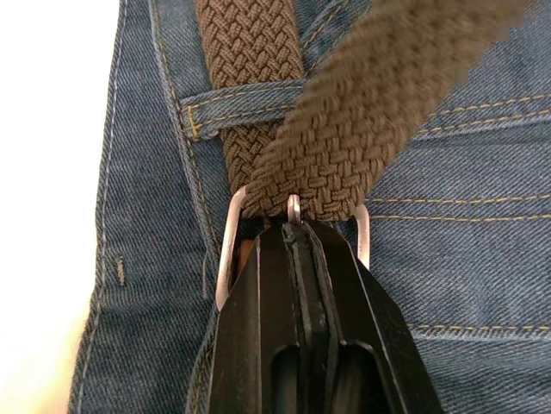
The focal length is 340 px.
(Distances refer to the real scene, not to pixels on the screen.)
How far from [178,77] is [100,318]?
7.5cm

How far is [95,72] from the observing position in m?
0.113

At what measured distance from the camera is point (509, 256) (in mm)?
92

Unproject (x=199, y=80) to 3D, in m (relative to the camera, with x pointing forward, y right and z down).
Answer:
(0.105, -0.024, -0.038)

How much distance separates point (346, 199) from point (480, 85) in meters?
0.058

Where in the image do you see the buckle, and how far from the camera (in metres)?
(231, 250), 0.090 metres

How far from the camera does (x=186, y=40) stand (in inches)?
4.31

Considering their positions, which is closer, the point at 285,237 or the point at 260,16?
the point at 285,237

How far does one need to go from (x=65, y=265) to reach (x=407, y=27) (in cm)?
11.0

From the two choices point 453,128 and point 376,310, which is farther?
point 453,128

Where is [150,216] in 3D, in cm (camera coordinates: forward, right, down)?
(10.0, -3.7, 0.4)

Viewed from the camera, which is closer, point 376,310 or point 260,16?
point 376,310

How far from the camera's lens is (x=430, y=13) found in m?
0.071

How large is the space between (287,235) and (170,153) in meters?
0.050

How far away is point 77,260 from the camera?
0.328 feet

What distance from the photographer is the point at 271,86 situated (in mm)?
100

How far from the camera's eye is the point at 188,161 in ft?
0.336

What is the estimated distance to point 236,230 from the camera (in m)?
0.092
